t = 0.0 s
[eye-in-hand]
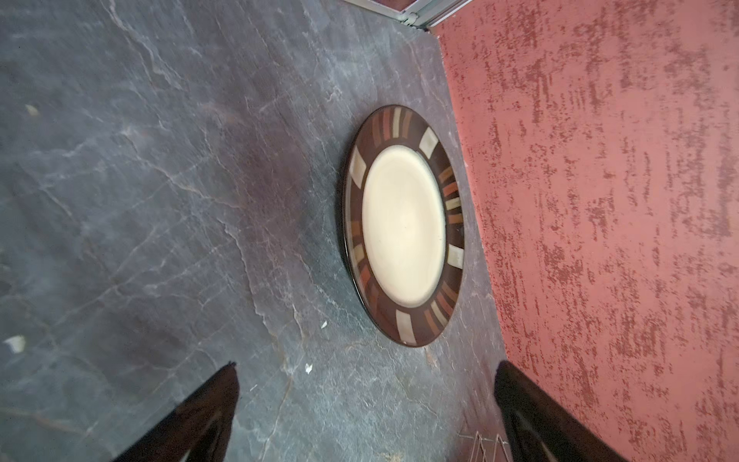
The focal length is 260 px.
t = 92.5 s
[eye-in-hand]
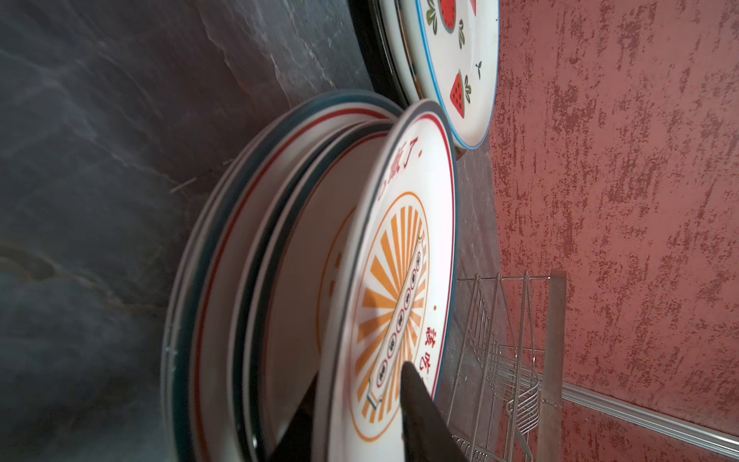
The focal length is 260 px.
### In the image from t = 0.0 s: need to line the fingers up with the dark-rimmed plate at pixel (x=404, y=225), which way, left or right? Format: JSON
{"answer": "right"}

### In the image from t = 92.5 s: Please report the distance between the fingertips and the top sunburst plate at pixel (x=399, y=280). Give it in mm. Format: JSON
{"answer_mm": 49}

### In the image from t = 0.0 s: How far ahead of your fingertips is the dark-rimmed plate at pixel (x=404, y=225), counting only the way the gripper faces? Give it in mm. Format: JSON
{"answer_mm": 183}

